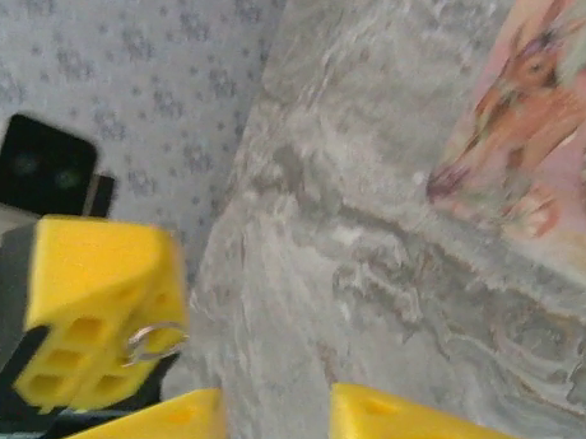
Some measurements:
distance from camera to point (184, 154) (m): 0.70
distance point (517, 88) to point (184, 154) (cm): 56
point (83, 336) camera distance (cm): 11
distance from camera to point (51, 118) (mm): 611
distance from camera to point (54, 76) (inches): 24
